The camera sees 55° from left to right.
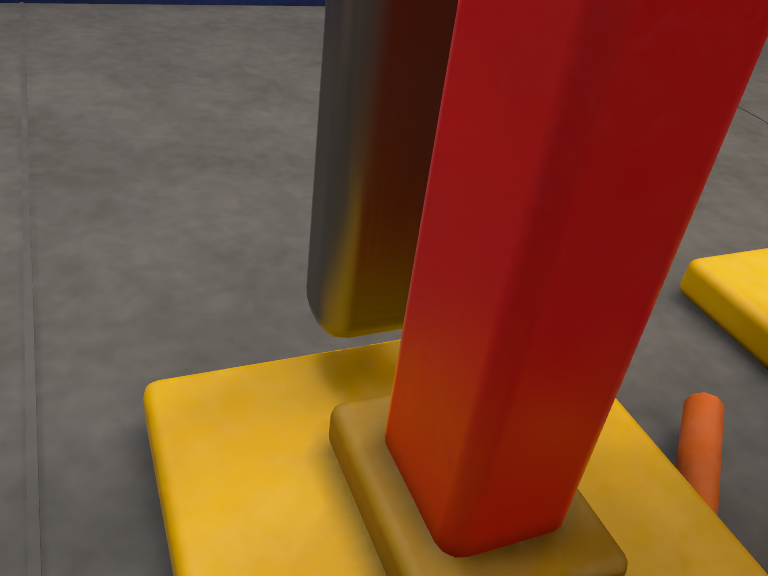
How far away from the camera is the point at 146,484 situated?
1113 millimetres

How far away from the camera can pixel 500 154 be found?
2.063 feet

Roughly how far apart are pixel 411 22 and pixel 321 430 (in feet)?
1.957

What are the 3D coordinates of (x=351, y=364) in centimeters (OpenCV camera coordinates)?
(-5.5, 12.9, 123.5)

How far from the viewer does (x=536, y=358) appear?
0.688m

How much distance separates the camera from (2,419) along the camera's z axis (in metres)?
1.181

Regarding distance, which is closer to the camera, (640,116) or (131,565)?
(640,116)

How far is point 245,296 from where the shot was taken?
151.3 centimetres

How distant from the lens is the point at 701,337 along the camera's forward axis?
1.584 meters

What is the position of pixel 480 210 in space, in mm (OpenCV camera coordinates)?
(89, -71, 673)

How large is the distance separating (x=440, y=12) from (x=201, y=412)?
664 mm

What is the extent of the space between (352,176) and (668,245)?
17.14 inches

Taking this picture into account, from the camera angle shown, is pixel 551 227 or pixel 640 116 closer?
pixel 640 116

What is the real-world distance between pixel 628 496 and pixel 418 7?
74.1cm

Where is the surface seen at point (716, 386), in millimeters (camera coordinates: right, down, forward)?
(661, 196, 1457)

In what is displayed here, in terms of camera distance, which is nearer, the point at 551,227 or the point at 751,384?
the point at 551,227

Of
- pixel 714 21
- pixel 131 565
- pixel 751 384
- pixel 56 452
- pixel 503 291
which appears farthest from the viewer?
pixel 751 384

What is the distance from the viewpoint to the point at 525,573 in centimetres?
85.9

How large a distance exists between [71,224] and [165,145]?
0.451 meters

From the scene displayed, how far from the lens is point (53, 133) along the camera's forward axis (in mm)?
1992

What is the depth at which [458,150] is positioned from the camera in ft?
2.288

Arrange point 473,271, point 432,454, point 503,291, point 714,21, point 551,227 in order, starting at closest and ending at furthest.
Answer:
1. point 714,21
2. point 551,227
3. point 503,291
4. point 473,271
5. point 432,454

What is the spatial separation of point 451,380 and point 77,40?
7.678 feet
